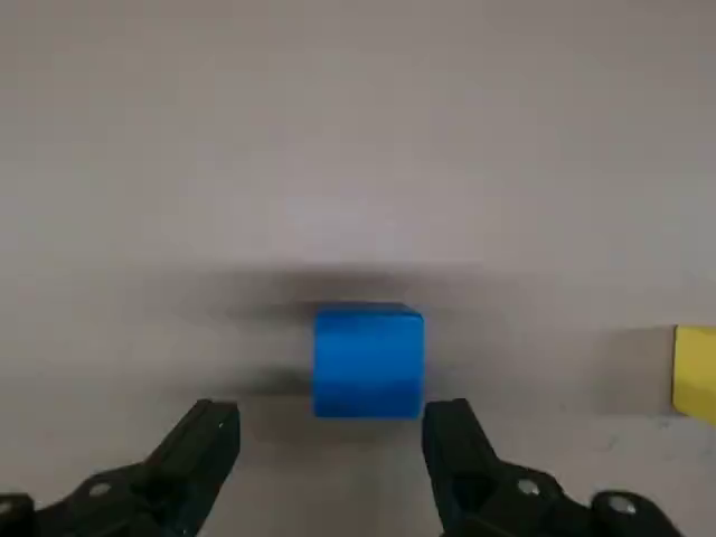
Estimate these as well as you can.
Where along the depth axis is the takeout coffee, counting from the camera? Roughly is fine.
not found
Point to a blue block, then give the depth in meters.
(367, 360), 0.19 metres
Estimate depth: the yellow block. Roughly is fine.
0.24 metres
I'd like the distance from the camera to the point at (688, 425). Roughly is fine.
0.26 metres
